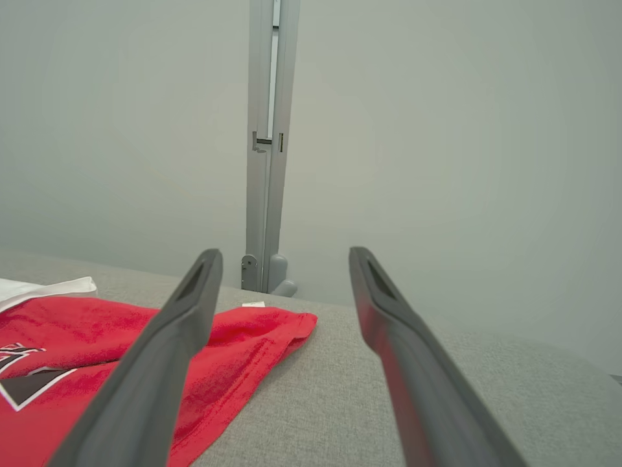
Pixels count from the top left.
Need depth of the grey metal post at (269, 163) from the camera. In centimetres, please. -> 62.0 centimetres
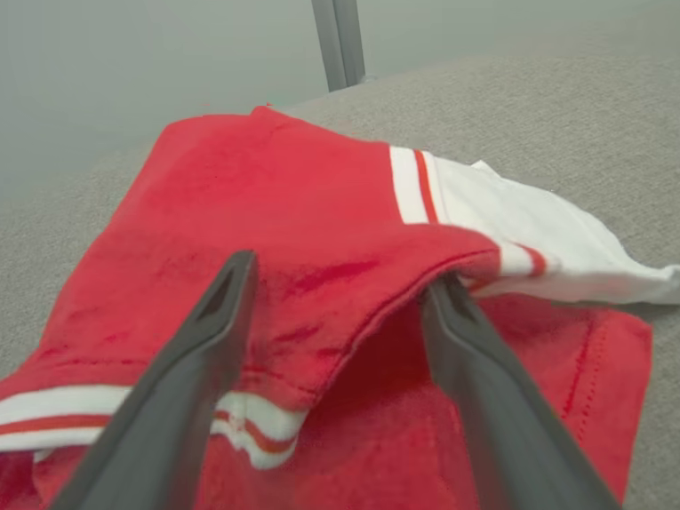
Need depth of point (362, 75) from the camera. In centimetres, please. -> 73.2 centimetres
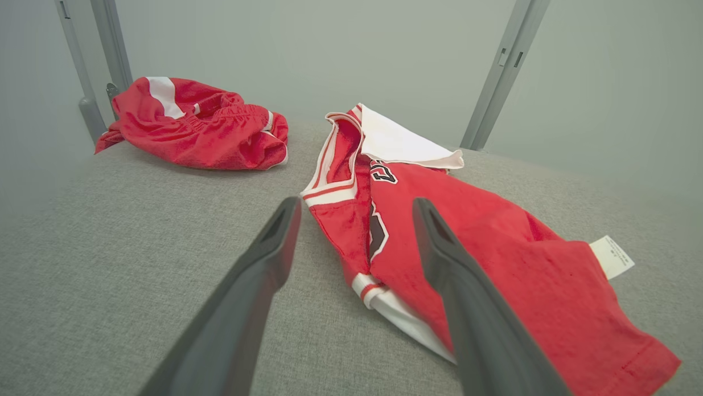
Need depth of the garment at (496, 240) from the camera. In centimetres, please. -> 18.9 centimetres
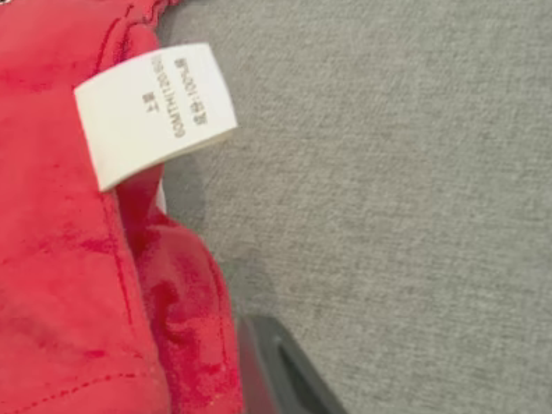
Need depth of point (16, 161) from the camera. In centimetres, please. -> 15.5 centimetres
